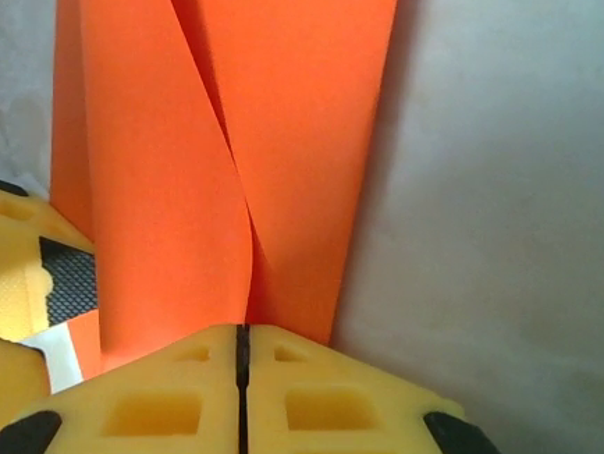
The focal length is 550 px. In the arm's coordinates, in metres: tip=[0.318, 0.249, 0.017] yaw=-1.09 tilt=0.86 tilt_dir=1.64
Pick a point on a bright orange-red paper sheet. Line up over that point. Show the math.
Bright orange-red paper sheet: at (221, 49)
Going straight down, the gripper lands at: (271, 341)
Offset right in the picture: about -0.007 m
Offset up in the picture: about 0.051 m
Picture right, in the arm's axes = (cos(yaw), sin(yaw)) = (cos(-1.09), sin(-1.09)) = (0.462, -0.887)
Picture up, in the arm's axes = (-sin(yaw), cos(yaw)) = (0.887, 0.462)
Move = offset right * picture right + offset up * picture up = -0.007 * (0.462, -0.887) + 0.051 * (0.887, 0.462) = (0.042, 0.030) m
New position = tip + move = (0.318, 0.249) + (0.042, 0.030) = (0.360, 0.279) m
Distance to move = sqrt(0.042^2 + 0.030^2) = 0.052 m
Lined up before the move (within 0.02 m)? 0.052 >= 0.02, so no
